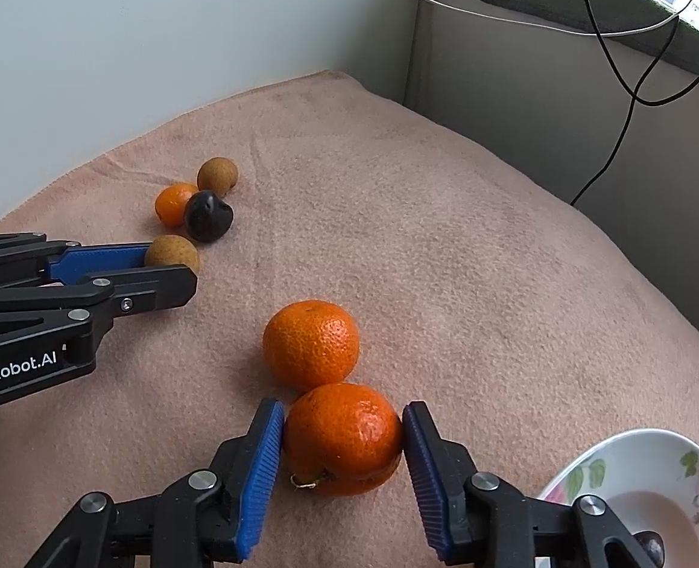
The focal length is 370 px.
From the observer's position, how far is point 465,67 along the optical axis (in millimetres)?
366

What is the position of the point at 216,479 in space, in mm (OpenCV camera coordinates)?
(-31, 44, 73)

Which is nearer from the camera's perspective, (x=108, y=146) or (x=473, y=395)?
(x=473, y=395)

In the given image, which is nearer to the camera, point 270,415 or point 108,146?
point 270,415

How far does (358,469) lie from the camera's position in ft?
0.327

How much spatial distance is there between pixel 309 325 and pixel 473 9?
39.9cm

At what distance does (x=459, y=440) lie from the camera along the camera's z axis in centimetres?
13.6

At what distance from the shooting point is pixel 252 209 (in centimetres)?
21.0

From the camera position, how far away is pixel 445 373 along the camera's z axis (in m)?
0.155

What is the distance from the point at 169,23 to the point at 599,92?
0.374 m

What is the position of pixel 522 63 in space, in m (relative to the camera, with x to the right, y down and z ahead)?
(0.182, -0.236, 0.311)

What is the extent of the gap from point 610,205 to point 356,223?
0.958 ft

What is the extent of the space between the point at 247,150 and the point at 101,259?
0.138 metres

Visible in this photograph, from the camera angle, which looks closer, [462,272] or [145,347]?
[145,347]

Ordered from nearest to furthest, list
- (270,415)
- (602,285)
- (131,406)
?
(270,415) < (131,406) < (602,285)

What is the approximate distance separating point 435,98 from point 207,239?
367 mm

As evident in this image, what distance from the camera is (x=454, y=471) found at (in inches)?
3.13

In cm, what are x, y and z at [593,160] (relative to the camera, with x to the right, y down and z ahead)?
(24.8, -13.1, 30.6)

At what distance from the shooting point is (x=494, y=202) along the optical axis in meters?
0.229

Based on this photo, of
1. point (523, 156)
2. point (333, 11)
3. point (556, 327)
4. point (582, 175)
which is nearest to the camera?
point (556, 327)

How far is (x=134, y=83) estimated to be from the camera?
0.213m

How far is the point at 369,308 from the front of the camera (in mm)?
173

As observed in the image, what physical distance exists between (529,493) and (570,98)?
35.5cm
